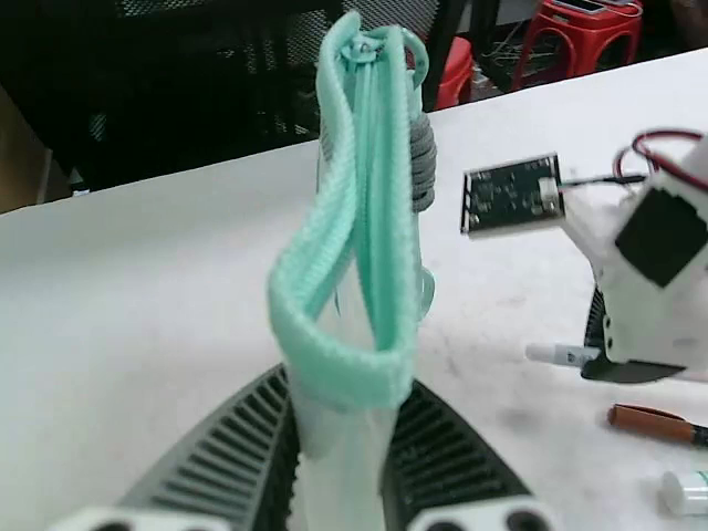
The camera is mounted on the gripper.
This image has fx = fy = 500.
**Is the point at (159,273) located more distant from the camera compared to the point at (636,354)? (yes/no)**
yes

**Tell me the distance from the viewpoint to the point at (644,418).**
It's 283 millimeters away.

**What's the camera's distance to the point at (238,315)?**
Somewhere near 377 millimeters.

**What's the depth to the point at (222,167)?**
Depth: 521 millimeters.

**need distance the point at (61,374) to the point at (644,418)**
Close to 376 millimeters.

